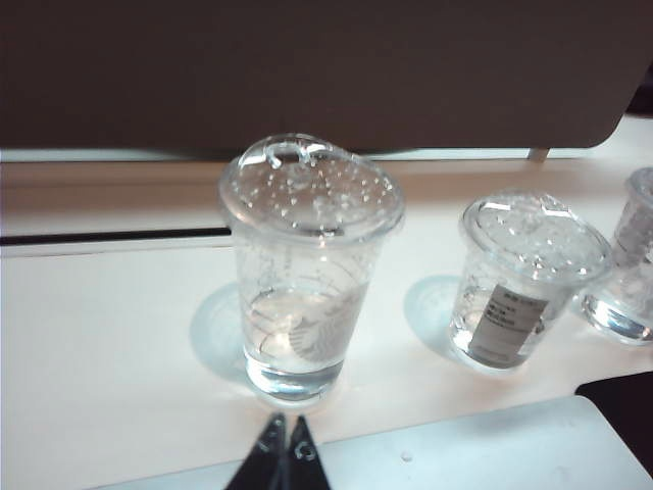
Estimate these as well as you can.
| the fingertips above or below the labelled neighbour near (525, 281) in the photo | below |
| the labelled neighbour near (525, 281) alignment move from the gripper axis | 12 cm right, 7 cm down |
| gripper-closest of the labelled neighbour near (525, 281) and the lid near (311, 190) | the lid |
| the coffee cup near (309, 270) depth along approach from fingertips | 12 cm |
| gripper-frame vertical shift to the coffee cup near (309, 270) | 4 cm down |
